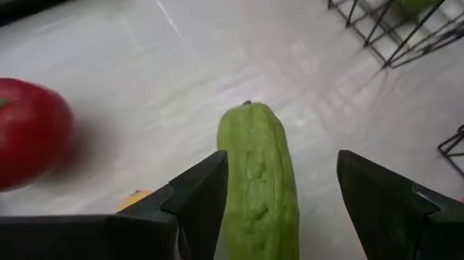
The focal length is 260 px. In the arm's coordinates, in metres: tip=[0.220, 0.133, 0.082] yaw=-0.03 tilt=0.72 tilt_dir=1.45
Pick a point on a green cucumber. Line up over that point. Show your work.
Green cucumber: pixel (258, 181)
Spot straight below the gripper: (272, 176)
Error right in the image ≈ -0.008 m
Error up in the image ≈ -0.002 m
Image right, in the arm's axes = (cos(yaw), sin(yaw)) = (cos(-0.03), sin(-0.03)) = (1.000, -0.030)
Image up, in the arm's axes = (-sin(yaw), cos(yaw)) = (0.030, 1.000)
Move = error right × image right + error up × image up = -0.008 × (1.000, -0.030) + (-0.002) × (0.030, 1.000) = (-0.008, -0.002) m
Target = tip + move = (0.220, 0.133) + (-0.008, -0.002) = (0.212, 0.131) m
Length of the move = √((-0.008)² + (-0.002)²) = 0.008 m
Lined up already (within 0.02 m)? 0.008 < 0.02, so yes
